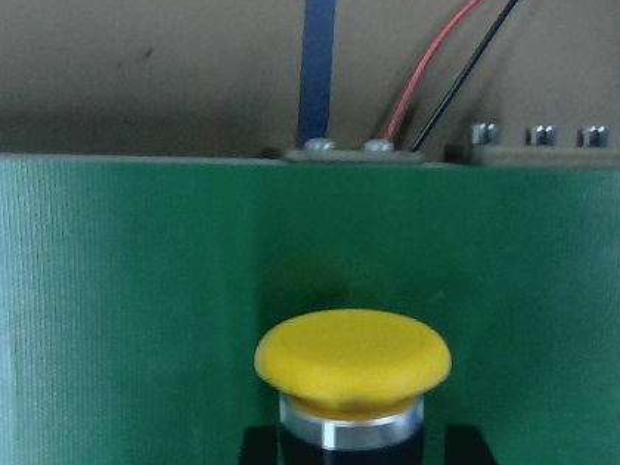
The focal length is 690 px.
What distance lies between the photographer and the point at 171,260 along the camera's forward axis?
16.4cm

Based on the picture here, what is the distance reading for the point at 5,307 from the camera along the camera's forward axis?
16.1cm

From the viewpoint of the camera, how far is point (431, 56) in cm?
23.1

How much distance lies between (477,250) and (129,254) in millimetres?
84

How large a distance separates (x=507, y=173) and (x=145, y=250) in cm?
8.9

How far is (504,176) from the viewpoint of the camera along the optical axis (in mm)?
167

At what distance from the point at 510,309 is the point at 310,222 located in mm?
55

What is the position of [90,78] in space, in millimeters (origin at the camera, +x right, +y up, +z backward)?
(-71, 50, -222)

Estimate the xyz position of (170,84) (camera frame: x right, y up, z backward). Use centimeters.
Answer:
(-4.6, 4.8, -22.4)

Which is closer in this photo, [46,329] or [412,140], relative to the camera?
[46,329]

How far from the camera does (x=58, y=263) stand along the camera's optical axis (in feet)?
0.528

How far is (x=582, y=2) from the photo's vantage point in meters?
0.233

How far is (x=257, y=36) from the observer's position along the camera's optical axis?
0.225 meters

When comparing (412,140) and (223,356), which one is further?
(412,140)

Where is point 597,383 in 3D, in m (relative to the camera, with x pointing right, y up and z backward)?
(0.074, -0.039, -0.177)

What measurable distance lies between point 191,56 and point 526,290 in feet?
0.421

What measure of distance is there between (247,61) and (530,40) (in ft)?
0.317

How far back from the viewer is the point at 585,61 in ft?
0.774

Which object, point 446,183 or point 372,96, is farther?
point 372,96

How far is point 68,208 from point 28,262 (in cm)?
1.6

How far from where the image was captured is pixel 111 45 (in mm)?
221
